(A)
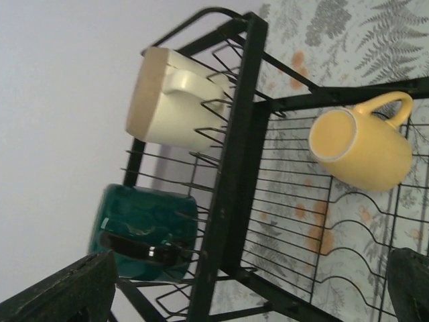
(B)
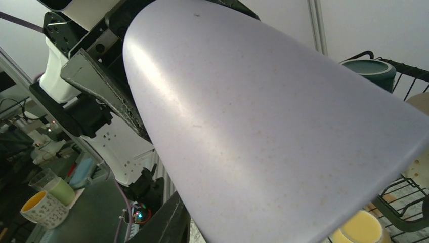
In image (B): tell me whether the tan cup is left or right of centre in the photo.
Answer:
left
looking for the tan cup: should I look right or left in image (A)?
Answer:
right
